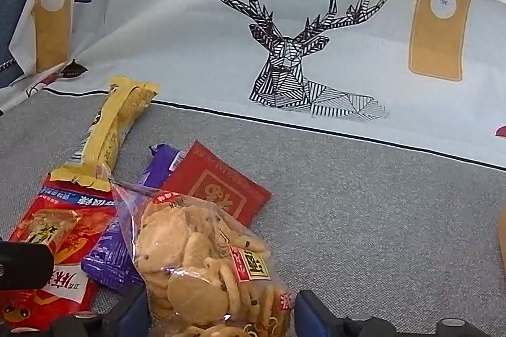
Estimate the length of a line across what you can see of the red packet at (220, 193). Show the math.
Physical span ≈ 4.9 cm
Endpoints: (179, 165), (253, 216)
Apparent span = √((253 - 179)² + (216 - 165)²) = 90 px
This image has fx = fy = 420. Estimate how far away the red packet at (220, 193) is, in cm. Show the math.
Distance from the camera = focal length × physical span / apparent span = 420 × 4.9 / 90 = 22.9 cm
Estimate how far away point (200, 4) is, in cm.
39.7
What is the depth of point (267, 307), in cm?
12.9
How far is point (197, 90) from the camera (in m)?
0.37
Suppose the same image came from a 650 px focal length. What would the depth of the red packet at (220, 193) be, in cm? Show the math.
Distance from the camera = focal length × physical span / apparent span = 650 × 4.9 / 90 = 35.4 cm
